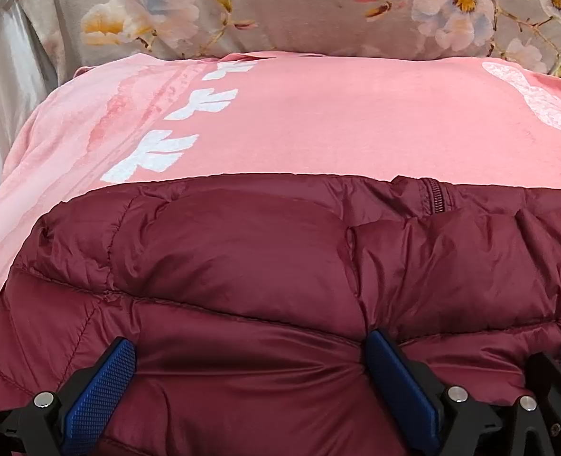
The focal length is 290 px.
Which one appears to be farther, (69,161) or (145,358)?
(69,161)

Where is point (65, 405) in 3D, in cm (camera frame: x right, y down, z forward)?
(-5.8, 4.8, 5.3)

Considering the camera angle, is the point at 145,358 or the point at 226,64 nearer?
the point at 145,358

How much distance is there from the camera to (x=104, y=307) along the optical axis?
107mm

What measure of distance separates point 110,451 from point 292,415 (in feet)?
0.211

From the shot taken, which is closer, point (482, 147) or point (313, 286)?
point (313, 286)

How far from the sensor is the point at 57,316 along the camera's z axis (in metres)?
0.100

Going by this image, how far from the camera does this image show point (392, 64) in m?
0.427

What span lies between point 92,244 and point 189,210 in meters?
0.053

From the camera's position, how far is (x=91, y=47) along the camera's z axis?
481mm

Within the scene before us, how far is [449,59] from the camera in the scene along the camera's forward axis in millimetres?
471

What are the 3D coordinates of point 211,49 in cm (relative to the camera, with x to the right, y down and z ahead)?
(-13.7, -39.6, 54.5)

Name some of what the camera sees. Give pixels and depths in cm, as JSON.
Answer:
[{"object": "maroon quilted puffer jacket", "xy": [247, 253], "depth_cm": 11.0}, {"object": "grey floral cloth", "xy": [271, 1], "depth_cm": 43.1}, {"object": "pink blanket", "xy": [342, 125], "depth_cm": 29.6}]

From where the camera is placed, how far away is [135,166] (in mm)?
290

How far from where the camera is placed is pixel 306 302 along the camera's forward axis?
10.3cm

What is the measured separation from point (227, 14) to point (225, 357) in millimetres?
608

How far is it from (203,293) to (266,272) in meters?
0.025

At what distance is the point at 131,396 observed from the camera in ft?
0.270
